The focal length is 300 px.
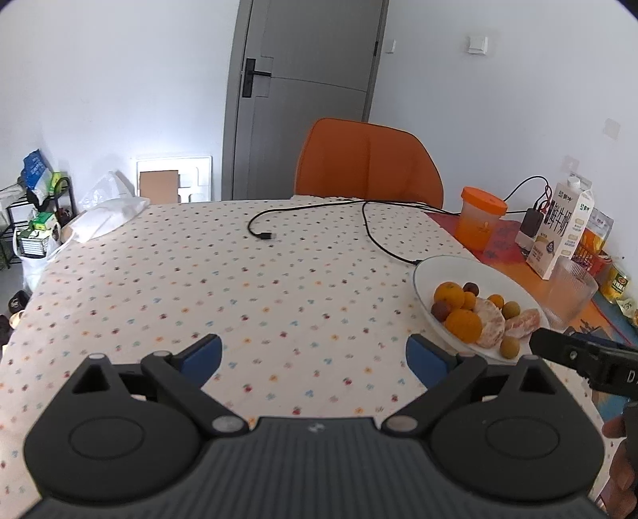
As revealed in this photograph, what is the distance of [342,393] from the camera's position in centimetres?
24.3

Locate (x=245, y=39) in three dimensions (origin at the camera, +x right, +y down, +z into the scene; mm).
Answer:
(-384, -1240, 1236)

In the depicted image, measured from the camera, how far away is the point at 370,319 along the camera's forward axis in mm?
330

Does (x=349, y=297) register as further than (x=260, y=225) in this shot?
No

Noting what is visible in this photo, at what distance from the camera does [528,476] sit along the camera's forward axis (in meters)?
0.035

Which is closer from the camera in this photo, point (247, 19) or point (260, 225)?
point (260, 225)

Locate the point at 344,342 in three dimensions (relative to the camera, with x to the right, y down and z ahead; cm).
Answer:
(3.0, 7.7, 29.5)

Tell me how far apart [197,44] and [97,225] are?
143.5 cm

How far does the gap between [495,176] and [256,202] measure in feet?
2.922

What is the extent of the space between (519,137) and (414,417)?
3.647ft

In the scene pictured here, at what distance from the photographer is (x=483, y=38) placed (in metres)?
0.772

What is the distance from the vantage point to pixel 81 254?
0.343 meters

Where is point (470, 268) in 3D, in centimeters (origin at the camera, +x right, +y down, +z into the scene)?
(23.3, 0.2, 40.4)

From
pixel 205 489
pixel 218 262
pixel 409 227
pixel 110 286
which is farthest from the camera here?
pixel 409 227

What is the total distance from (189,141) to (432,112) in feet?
4.319

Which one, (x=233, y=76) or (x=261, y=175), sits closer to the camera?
(x=233, y=76)

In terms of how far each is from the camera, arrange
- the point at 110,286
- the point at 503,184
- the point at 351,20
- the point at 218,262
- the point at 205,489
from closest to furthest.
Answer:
the point at 205,489, the point at 110,286, the point at 218,262, the point at 503,184, the point at 351,20

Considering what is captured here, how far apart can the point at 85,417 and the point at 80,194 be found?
6.575 ft

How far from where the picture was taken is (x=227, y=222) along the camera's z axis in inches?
18.93

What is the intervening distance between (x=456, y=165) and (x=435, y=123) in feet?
0.811

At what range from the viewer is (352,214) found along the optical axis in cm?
57.9

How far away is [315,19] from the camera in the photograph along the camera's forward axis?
1273 millimetres

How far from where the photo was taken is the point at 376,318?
33.2 centimetres
